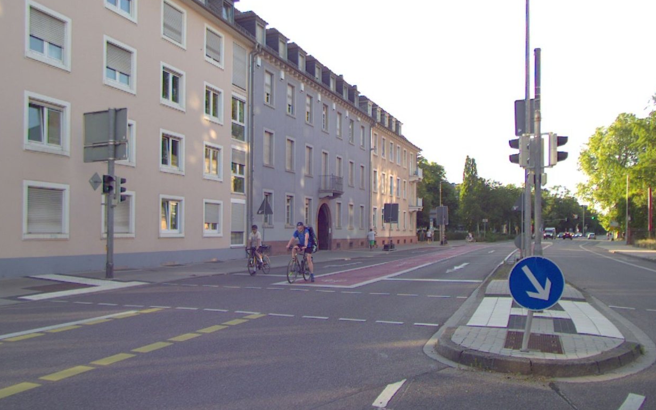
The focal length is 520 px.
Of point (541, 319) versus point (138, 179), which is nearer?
point (541, 319)

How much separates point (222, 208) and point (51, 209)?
10.2 metres

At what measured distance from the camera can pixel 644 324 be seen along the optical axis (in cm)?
856

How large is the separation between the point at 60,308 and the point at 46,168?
8305mm

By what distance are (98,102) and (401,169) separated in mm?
45292

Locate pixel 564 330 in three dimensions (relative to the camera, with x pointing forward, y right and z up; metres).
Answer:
(7.15, 3.12, -1.60)

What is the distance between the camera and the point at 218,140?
25.6 m

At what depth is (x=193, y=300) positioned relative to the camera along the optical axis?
10317 millimetres

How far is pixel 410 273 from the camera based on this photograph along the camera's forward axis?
56.0 feet

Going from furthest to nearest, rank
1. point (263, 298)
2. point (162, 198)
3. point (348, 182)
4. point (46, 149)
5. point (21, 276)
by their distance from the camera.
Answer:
point (348, 182) > point (162, 198) > point (46, 149) > point (21, 276) > point (263, 298)

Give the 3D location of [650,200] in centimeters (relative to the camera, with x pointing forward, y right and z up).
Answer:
(6533, 3816, 48)

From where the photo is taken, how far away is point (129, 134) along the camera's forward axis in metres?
19.7

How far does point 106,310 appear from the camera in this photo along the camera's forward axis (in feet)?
30.0

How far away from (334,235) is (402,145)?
2386 centimetres

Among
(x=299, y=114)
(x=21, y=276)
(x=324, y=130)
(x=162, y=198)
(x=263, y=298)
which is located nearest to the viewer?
(x=263, y=298)

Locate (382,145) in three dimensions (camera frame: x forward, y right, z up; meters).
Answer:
(53.65, 5.39, 5.79)

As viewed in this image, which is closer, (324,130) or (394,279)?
(394,279)

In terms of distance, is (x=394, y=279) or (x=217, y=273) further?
(x=217, y=273)

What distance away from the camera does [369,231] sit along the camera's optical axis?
42948 mm

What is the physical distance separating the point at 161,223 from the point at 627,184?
68.8 metres

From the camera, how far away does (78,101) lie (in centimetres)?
1734

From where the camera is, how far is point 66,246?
1673cm

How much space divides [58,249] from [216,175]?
1008 cm
